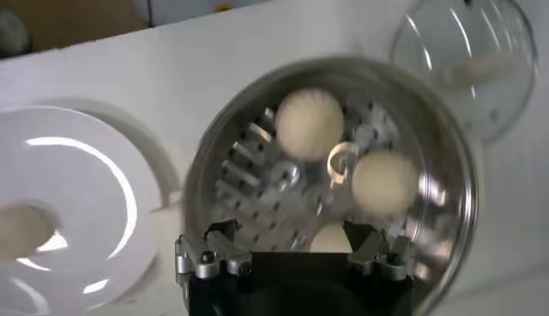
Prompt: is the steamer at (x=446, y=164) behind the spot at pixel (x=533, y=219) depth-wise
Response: no

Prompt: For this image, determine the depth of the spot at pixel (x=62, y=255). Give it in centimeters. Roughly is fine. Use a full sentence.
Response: The spot at pixel (x=62, y=255) has a depth from the camera of 44 cm.

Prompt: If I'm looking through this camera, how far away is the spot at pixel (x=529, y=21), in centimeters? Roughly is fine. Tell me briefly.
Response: The spot at pixel (x=529, y=21) sits 50 cm from the camera.

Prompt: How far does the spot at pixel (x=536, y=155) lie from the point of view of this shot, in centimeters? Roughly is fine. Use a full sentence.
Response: Measured from the camera, the spot at pixel (x=536, y=155) is 54 cm away.

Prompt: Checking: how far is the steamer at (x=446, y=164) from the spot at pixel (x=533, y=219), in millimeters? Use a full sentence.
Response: A string stretched from the steamer at (x=446, y=164) to the spot at pixel (x=533, y=219) would measure 415 mm.

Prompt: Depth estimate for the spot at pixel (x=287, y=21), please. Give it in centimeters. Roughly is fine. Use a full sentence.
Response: Seen from the camera, the spot at pixel (x=287, y=21) lies at a depth of 45 cm.

